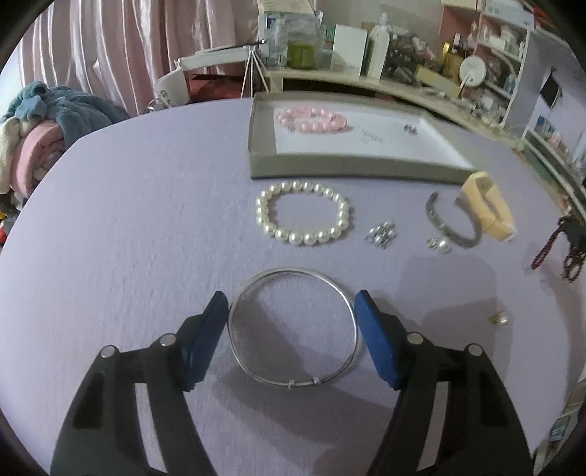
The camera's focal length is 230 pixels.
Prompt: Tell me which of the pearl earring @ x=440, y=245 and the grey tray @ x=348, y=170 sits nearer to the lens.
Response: Looking at the pearl earring @ x=440, y=245 and the grey tray @ x=348, y=170, what sits nearer the lens is the pearl earring.

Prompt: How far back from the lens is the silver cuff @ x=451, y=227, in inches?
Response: In camera coordinates, the silver cuff @ x=451, y=227 has a depth of 6.8 in.

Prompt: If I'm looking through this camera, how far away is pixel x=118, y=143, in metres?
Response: Pixel x=118, y=143 lies at roughly 0.260 m from the camera.

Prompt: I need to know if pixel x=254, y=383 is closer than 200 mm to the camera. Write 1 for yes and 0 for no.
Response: 1

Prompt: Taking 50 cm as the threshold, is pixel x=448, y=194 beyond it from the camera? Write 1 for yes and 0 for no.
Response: 0

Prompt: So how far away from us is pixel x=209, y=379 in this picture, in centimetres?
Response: Pixel x=209, y=379 lies at roughly 9.9 cm from the camera.

